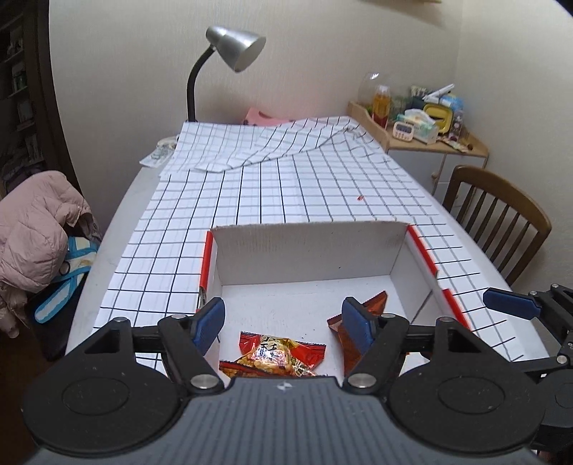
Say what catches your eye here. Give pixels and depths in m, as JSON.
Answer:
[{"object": "checked tablecloth", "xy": [287, 186], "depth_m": 0.631}, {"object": "white cardboard box", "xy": [308, 250], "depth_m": 0.369}, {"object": "desk lamp", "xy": [229, 57], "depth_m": 0.617}, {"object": "red-and-yellow snack bag", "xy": [281, 360], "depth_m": 0.242}, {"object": "wooden chair", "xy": [501, 215], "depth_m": 0.751}, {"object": "cluttered side cabinet", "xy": [419, 166], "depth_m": 0.889}]

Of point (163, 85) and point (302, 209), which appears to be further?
point (163, 85)

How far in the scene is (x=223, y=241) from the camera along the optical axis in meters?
0.343

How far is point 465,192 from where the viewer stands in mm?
889

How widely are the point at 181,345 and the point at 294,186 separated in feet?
1.905

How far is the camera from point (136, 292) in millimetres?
375

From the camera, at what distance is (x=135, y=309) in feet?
1.147

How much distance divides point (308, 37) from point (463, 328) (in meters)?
1.091

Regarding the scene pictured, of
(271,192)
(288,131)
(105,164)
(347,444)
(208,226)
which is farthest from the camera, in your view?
(105,164)

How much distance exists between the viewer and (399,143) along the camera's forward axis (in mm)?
847

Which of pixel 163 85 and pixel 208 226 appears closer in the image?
pixel 208 226

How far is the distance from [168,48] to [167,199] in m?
0.651

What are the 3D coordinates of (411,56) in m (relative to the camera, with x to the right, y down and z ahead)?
(0.571, -0.812, 0.896)

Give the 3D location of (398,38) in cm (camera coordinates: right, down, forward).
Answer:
(49.8, -86.3, 83.9)

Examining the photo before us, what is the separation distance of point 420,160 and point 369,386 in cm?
100.3

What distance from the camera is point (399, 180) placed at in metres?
0.681

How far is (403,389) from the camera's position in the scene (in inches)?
2.07

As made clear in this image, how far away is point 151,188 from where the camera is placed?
0.617 metres
